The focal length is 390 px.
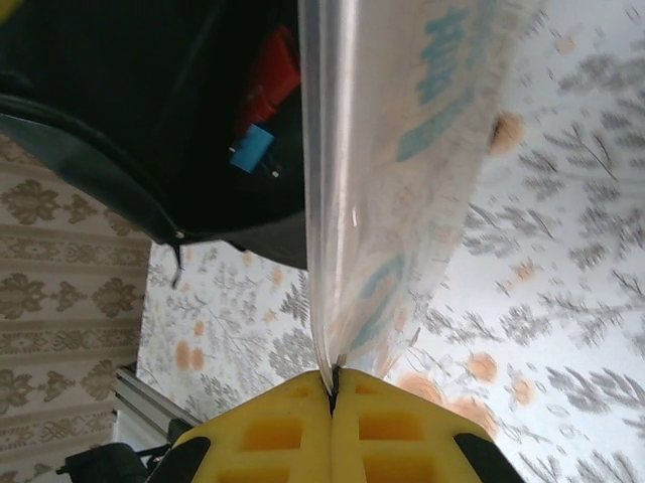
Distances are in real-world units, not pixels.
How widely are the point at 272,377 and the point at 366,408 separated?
358 mm

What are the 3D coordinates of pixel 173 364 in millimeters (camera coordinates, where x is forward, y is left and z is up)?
(550, 213, -174)

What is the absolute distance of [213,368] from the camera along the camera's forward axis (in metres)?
0.481

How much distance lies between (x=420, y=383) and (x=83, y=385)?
604mm

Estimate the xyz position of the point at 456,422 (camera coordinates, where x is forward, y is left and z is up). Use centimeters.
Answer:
(6.6, -2.2, -3.1)

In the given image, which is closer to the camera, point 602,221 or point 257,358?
point 602,221

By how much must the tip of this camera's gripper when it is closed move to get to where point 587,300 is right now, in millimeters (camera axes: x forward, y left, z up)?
(132, -150, 1)

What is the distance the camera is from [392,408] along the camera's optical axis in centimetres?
7.1

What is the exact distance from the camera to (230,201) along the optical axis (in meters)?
0.442

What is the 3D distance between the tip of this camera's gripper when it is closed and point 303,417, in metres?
0.025

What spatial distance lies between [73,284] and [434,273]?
0.599 metres

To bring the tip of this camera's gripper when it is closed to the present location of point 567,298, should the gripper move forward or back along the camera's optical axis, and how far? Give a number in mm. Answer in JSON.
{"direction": "forward", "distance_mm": 139}

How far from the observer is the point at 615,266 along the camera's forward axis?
219 mm

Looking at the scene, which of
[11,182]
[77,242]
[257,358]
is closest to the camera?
[257,358]

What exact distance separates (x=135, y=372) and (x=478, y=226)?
0.607 meters

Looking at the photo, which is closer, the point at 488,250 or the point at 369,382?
the point at 369,382

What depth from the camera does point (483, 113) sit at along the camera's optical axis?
0.890 ft

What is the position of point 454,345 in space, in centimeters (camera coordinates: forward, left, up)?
(27.8, -9.1, -7.4)

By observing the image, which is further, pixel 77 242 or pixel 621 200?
pixel 77 242

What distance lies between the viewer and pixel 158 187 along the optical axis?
0.973 feet

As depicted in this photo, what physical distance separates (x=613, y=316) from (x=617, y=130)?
10.7 centimetres

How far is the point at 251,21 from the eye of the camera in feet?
1.213

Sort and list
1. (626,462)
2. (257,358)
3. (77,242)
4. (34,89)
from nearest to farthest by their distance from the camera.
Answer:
1. (626,462)
2. (34,89)
3. (257,358)
4. (77,242)

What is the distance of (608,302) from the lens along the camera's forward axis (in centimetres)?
21.9

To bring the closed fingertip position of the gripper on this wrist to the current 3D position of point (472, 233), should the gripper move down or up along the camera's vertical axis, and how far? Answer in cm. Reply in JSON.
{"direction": "up", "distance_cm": 4.1}

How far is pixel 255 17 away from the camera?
0.373 metres

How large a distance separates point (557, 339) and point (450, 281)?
7.7 centimetres
